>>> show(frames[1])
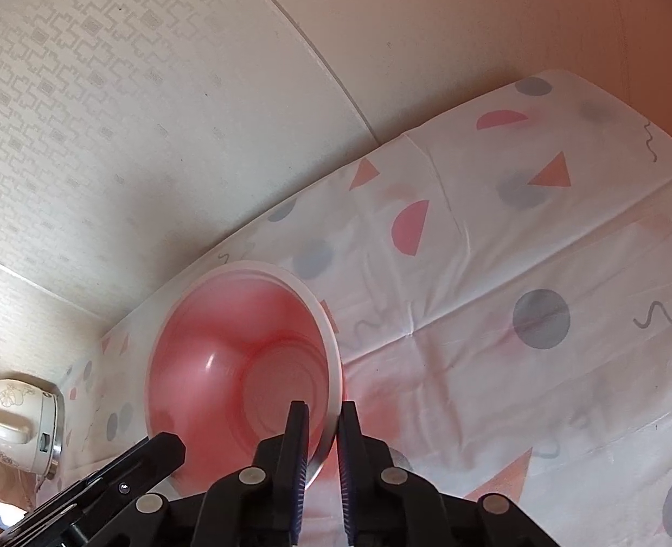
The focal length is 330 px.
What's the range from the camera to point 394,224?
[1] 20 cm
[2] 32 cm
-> [1]
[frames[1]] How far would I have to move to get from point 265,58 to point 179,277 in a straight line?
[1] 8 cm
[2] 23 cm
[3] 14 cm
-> [2]
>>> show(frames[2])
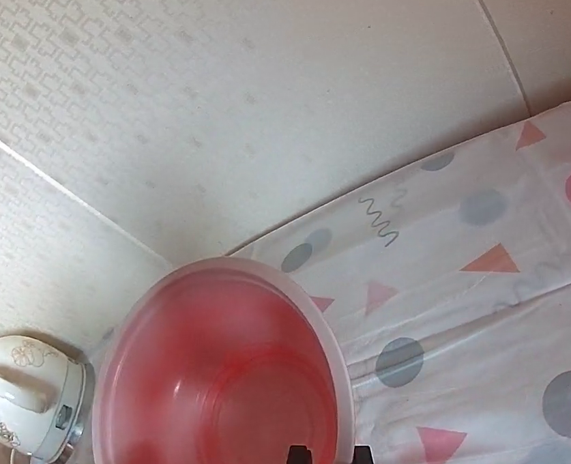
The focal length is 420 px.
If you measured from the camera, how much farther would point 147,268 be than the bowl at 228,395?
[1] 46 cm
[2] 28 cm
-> [2]
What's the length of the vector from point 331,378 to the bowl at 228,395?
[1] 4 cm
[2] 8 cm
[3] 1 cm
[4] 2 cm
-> [2]
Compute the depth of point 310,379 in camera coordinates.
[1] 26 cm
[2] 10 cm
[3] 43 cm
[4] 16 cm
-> [4]
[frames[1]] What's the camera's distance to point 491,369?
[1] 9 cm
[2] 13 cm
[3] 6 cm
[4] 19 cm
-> [2]
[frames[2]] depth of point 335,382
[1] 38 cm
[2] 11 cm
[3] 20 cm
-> [2]
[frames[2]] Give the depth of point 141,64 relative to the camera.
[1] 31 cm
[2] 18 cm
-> [1]
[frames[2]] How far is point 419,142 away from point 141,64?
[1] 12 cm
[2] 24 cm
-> [2]
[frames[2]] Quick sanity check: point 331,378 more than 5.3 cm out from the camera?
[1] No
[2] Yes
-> [2]
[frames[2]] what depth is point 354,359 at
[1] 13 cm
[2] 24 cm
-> [2]
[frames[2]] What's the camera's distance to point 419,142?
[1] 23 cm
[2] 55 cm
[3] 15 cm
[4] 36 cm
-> [4]
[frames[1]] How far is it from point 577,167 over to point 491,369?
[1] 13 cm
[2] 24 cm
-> [1]
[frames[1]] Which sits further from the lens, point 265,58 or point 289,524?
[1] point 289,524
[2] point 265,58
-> [2]
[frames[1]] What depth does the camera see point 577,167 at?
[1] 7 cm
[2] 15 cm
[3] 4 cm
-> [2]
